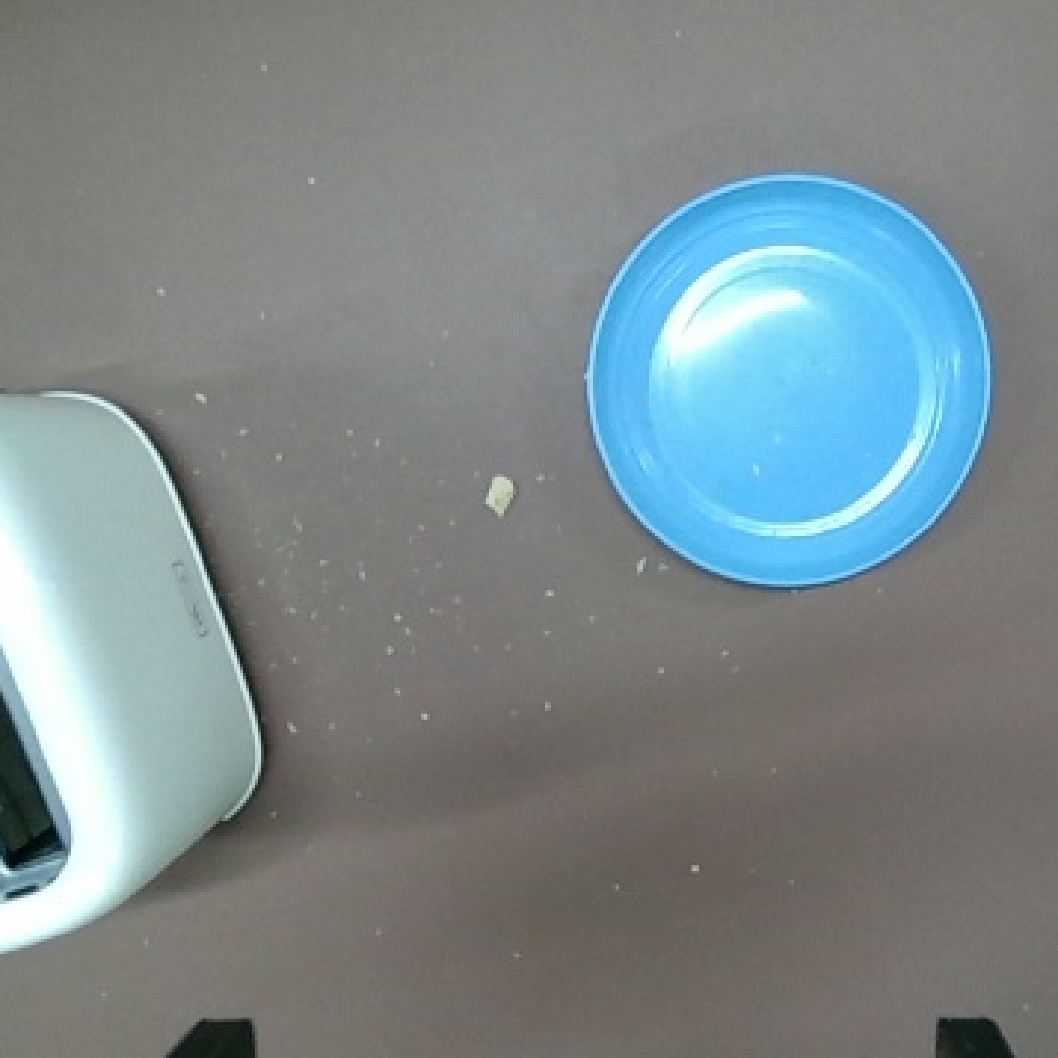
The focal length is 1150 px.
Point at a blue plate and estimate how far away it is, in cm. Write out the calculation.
Location: (786, 380)
Edges: (646, 524), (933, 237)
Apparent size = √((933 − 646)² + (524 − 237)²) = 406 px
True size ≈ 19.8 cm
Depth = focal length × true size ÷ apparent size = 1150 × 19.8 ÷ 406 = 56.1 cm
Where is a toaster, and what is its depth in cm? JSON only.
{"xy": [1, 537], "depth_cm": 43.0}
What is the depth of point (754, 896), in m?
0.631
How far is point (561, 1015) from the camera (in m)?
0.639
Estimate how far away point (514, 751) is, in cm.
61.4
